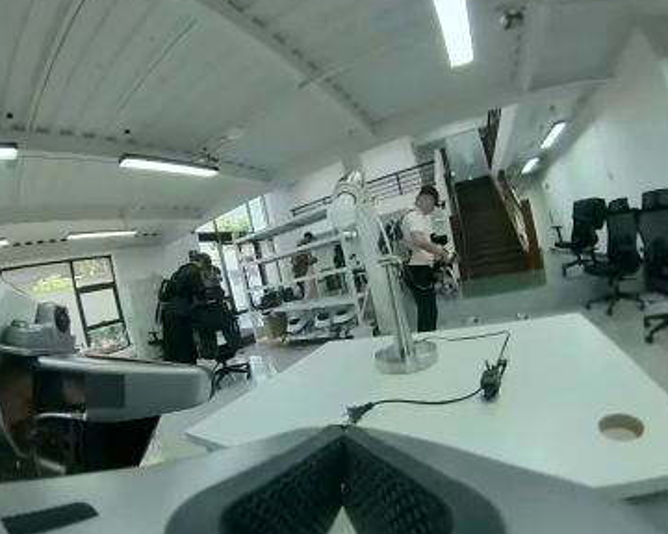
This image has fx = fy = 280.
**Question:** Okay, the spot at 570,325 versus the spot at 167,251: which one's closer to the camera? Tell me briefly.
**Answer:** The spot at 570,325 is the nearer one.

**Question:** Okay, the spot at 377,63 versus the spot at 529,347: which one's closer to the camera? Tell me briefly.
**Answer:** The spot at 529,347 is the nearer one.

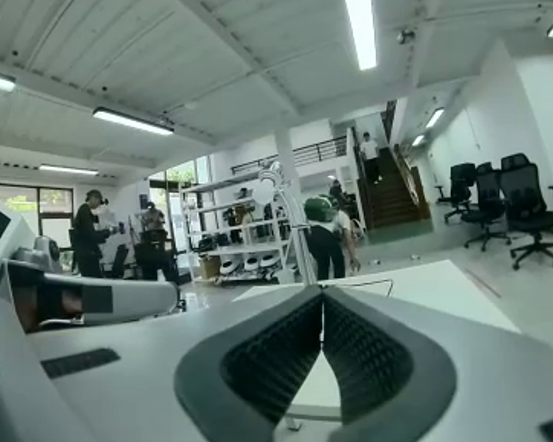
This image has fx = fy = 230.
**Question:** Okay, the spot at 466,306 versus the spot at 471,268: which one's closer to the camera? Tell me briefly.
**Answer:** The spot at 466,306 is the nearer one.

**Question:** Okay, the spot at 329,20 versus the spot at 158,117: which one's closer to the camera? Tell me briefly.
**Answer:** The spot at 329,20 is the nearer one.

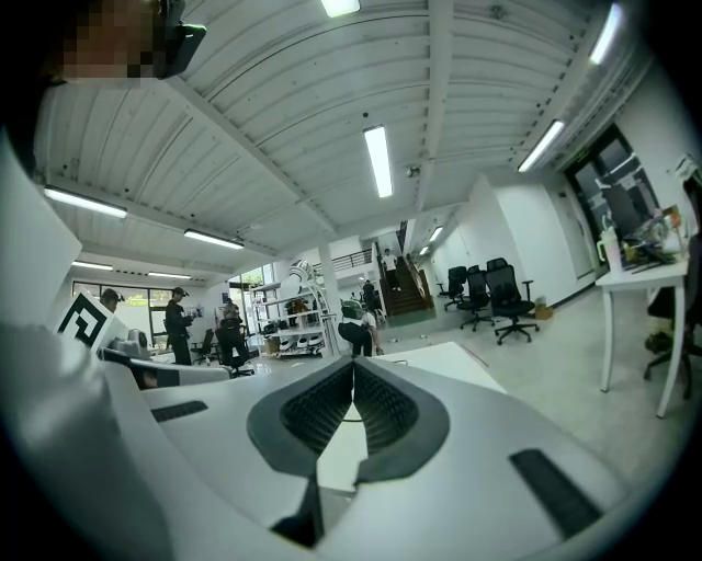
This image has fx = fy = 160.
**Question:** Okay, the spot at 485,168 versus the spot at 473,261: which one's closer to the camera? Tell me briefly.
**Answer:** The spot at 485,168 is the nearer one.

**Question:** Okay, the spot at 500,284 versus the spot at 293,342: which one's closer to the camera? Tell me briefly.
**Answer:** The spot at 500,284 is the nearer one.

